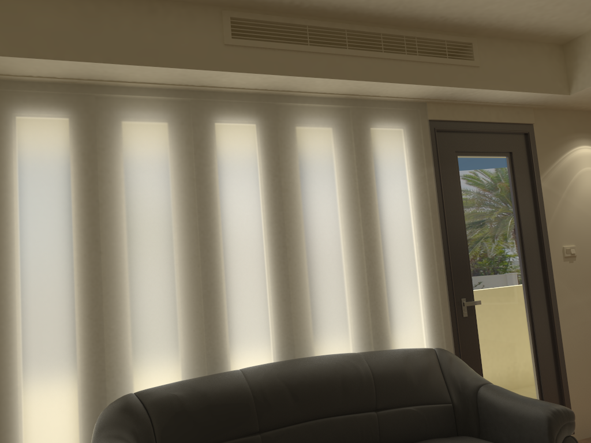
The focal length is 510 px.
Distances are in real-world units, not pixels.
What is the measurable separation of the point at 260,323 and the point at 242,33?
68.3 inches

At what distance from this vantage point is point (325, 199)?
338cm

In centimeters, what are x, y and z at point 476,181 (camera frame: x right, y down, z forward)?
(139, -31, 392)

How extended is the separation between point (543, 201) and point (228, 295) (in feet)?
8.66

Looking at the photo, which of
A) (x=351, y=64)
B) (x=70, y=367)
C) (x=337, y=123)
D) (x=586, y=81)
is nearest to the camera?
(x=70, y=367)

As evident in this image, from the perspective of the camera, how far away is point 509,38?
3.75m

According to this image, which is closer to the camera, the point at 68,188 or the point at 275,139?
the point at 68,188

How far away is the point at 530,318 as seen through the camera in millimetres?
3908

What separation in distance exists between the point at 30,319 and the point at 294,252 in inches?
60.1

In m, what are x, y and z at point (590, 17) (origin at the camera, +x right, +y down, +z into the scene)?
(2.02, -1.40, 3.51)

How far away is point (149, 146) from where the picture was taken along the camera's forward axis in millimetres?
3023

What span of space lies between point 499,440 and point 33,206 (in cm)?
283

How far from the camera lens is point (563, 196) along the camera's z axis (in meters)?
4.14

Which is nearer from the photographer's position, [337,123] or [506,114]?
[337,123]

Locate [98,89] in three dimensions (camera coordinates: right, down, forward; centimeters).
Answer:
(-114, -76, 296)

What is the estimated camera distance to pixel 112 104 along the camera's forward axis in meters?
2.98

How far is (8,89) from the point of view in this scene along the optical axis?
280cm

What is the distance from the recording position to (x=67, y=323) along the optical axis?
9.02 ft

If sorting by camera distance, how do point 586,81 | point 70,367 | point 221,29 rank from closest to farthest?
point 70,367, point 221,29, point 586,81

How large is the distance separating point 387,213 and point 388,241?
0.19m

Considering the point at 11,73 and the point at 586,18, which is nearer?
the point at 11,73

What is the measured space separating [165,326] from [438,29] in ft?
8.66

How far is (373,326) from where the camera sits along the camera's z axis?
11.1 ft
